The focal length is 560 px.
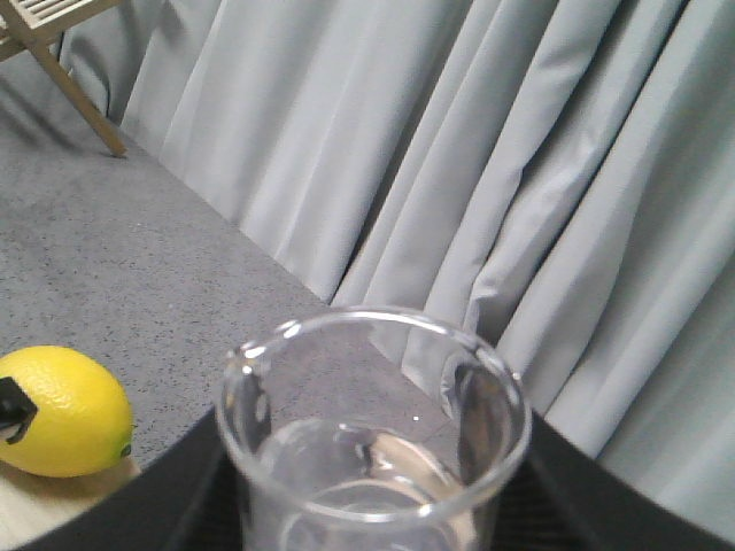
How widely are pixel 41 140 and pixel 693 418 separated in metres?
0.801

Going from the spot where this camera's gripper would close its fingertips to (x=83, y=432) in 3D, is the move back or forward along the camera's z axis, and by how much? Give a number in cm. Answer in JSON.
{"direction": "forward", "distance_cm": 17.3}

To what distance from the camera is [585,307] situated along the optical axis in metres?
0.510

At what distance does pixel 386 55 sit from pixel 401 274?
0.769ft

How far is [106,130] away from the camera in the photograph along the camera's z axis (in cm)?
75.6

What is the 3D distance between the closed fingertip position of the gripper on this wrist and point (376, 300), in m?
0.515

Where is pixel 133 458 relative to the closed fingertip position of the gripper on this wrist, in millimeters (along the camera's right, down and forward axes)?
(-156, 96, 253)

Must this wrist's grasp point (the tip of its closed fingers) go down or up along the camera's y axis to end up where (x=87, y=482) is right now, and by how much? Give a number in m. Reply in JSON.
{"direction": "down", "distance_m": 0.092}

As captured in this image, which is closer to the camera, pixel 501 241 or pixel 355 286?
pixel 501 241

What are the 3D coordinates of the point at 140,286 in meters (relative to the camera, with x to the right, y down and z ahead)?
(-0.223, 0.023, 0.547)

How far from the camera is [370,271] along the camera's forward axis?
64.4cm

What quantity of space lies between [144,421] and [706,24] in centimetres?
50.3

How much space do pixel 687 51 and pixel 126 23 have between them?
781mm

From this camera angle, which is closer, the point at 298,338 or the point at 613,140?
the point at 298,338

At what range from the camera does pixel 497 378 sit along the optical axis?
0.097 meters

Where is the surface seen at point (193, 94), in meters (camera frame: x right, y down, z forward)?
(-0.244, -0.231, 0.775)

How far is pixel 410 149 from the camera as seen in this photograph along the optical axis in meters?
0.592

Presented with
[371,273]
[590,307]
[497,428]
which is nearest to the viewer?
[497,428]

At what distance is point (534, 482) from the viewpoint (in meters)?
0.080

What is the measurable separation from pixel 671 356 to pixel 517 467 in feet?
1.562

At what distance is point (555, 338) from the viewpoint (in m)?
0.519

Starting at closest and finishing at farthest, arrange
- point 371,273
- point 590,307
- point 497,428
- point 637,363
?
point 497,428, point 637,363, point 590,307, point 371,273

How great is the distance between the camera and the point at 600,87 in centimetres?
49.3

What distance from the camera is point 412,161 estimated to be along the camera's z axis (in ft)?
1.935

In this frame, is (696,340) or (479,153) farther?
(479,153)

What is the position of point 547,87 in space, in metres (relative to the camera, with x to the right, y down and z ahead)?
(0.154, -0.154, 0.496)

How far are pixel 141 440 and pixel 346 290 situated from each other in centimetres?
32.1
